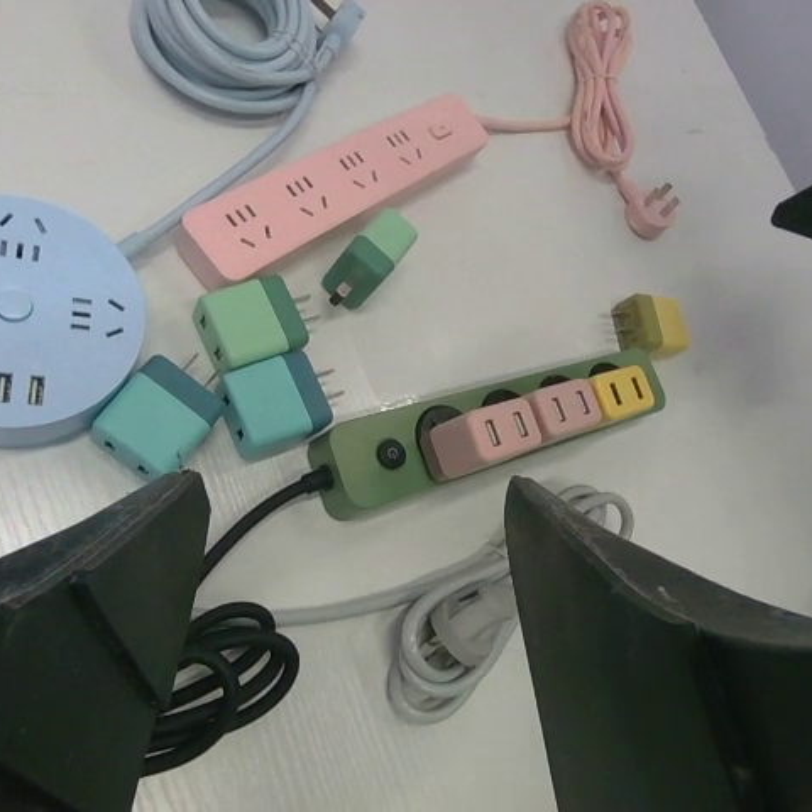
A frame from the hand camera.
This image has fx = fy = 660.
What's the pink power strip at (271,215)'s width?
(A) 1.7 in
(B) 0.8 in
A
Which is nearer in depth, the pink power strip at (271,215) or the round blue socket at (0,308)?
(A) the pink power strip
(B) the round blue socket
B
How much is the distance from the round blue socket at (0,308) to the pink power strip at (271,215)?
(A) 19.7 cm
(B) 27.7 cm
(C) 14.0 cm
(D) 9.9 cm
C
